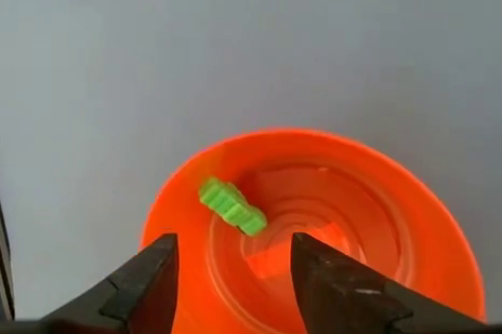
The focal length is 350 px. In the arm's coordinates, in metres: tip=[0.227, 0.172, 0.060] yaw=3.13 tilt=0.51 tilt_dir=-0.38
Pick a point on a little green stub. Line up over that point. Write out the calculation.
Little green stub: pixel (222, 197)
Spot straight below the gripper: (285, 209)
Gap right in the image ~ -0.021 m
Gap up in the image ~ 0.008 m
Image right, in the arm's axes = (cos(yaw), sin(yaw)) = (cos(3.13), sin(3.13)) = (-1.000, 0.012)
Image up, in the arm's axes = (-sin(yaw), cos(yaw)) = (-0.012, -1.000)
Move = gap right * image right + gap up * image up = -0.021 * (-1.000, 0.012) + 0.008 * (-0.012, -1.000) = (0.021, -0.008) m
New position = tip + move = (0.227, 0.172) + (0.021, -0.008) = (0.248, 0.164) m
Length of the move = sqrt(0.021**2 + (-0.008)**2) = 0.022 m
Lined up before moving (within 0.02 m)? 0.022 >= 0.02, so no
